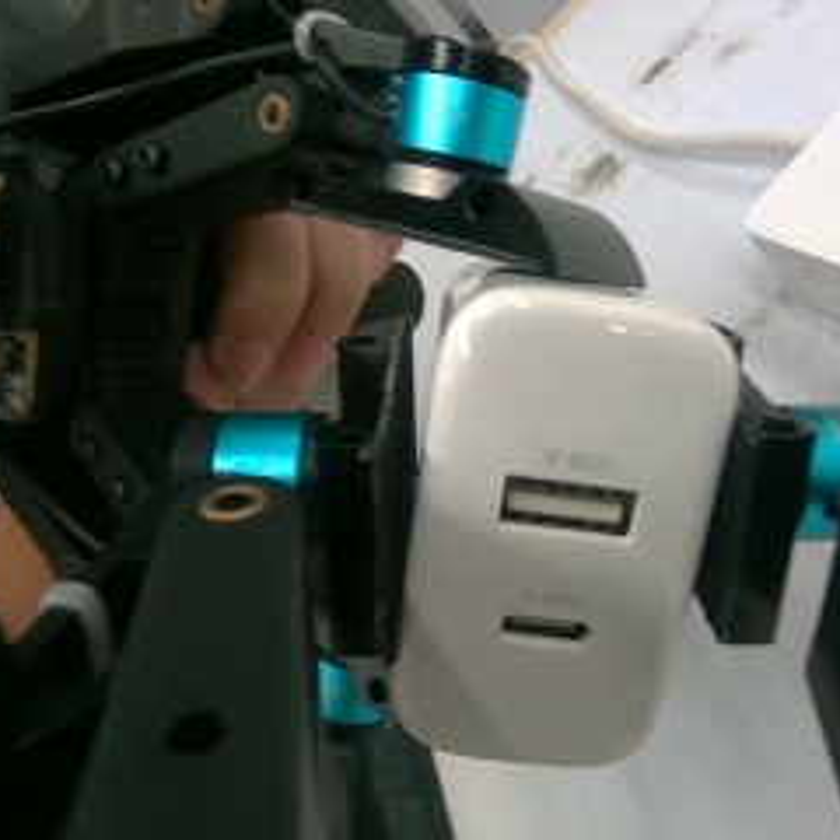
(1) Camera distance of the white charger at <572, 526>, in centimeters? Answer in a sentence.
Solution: The range from the camera to the white charger at <572, 526> is 8.8 cm.
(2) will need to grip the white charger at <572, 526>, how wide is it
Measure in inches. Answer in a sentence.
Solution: The physical width of the white charger at <572, 526> comes out to 1.3 in.
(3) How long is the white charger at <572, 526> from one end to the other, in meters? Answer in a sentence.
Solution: In the real world, the longest dimension of the white charger at <572, 526> is about 0.060 m.
